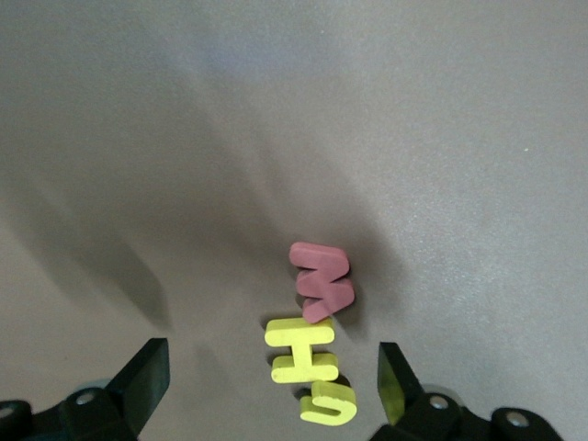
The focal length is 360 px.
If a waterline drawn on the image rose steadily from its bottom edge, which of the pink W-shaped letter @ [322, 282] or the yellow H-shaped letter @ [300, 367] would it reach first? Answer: the yellow H-shaped letter
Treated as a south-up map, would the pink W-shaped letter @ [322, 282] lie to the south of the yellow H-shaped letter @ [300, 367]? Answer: yes
